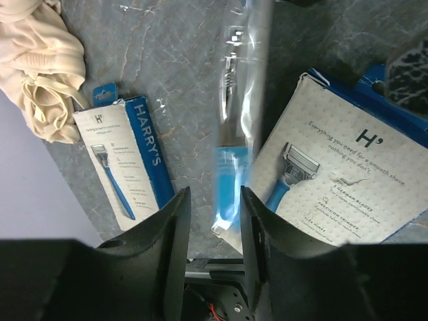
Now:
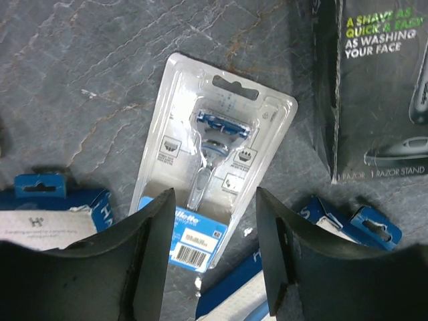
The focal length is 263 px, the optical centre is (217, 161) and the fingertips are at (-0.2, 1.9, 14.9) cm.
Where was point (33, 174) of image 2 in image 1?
[101, 86]
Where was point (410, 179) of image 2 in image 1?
out of view
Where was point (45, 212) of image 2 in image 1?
[101, 108]
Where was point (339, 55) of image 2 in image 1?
out of view
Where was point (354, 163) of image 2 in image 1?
out of view
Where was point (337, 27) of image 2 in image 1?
out of view
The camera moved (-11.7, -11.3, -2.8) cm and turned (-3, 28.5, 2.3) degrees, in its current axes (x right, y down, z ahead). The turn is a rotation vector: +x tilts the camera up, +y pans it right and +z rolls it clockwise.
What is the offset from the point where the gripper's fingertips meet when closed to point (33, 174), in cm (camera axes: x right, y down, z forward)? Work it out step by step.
Match in image 1: (101, 86)
Lens distortion: small
Without the rotation = (101, 86) rotated by (3, -28.5, -2.3) degrees = (-136, 39)
Disparity in x = -136 - 33 = -169 px
Pixels from centre = -136 - 217 = -353 px
Depth = (focal length * move right - pixels from centre * move ahead) / disparity = (263 * (-11.7) - (-353) * (-2.8)) / (-169) = (-3077.1 - 988.4) / (-169) = -4065.5 / (-169) = 24.1 cm
Right of the camera: about -17.2 cm
Down from the camera: about 1.3 cm
Offset = (right, down, depth) - fingertips = (-17.2, 1.3, 24.1) - (-0.2, 1.9, 14.9) = (-17.0, -0.6, 9.2) cm
Between the fingers? no
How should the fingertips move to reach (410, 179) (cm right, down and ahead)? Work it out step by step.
Match in image 1: out of view, so can't triangulate
Depth by eye: about 21.8 cm
Right of the camera: about 16.2 cm
Down from the camera: about 1.5 cm
Offset = (right, down, depth) - fingertips = (16.2, 1.5, 21.8) - (-0.2, 1.9, 14.9) = (16.4, -0.4, 6.9) cm
Between the fingers? no
